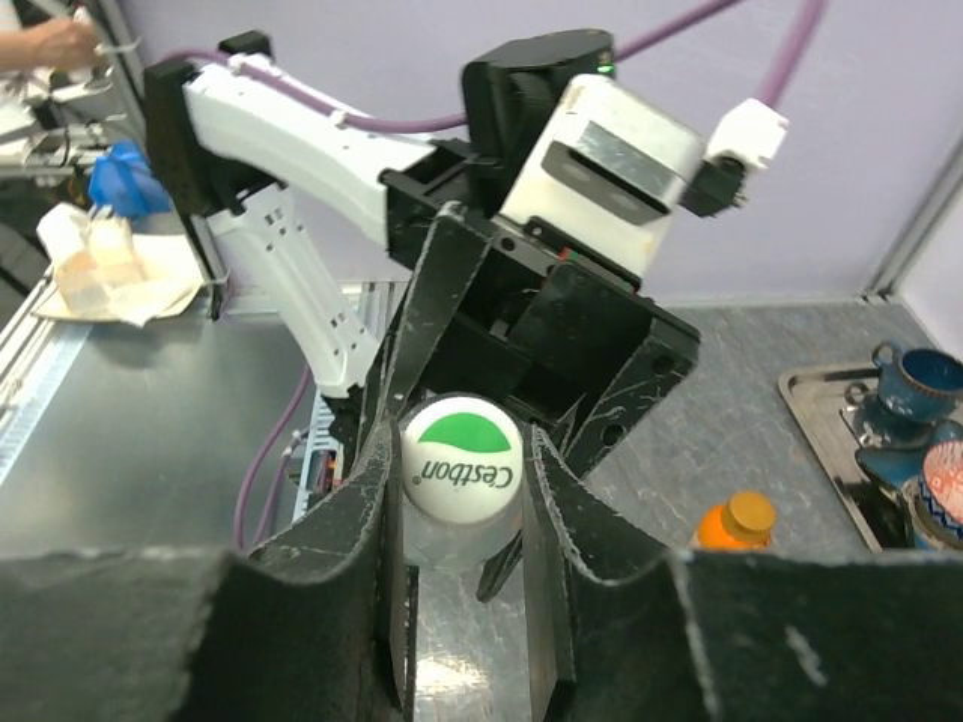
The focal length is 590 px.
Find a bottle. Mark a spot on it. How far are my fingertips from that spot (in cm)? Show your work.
Where the fingertips would meet: at (471, 444), depth ≈ 14.9 cm
Bottle: at (738, 525), depth ≈ 50.3 cm
Forward = object depth − fingertip depth = 50.3 − 14.9 = 35.4 cm
Right of the fingertips ≈ 22.5 cm
Down from the fingertips ≈ 12.0 cm
Distance = √(forward² + right² + down²) = √(35.4² + 22.5² + 12.0²) = 43.6 cm
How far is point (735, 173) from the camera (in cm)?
18.0
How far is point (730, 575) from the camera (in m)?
0.034
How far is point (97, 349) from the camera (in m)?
0.799
